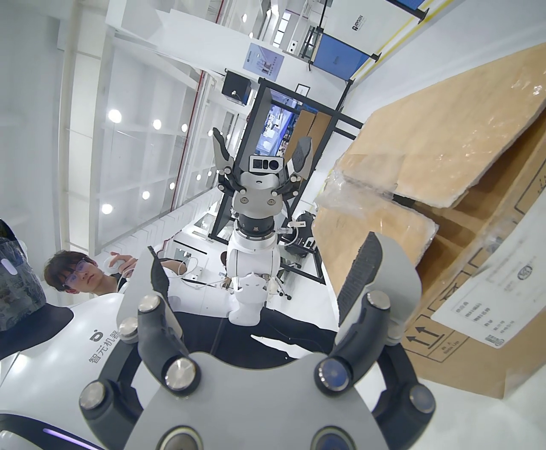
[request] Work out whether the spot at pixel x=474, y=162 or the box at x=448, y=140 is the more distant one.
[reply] The box at x=448, y=140.
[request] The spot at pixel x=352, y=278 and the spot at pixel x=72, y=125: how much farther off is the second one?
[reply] 2.88 metres.
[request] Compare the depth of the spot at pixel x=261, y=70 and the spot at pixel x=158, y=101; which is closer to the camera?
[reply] The spot at pixel x=261, y=70.
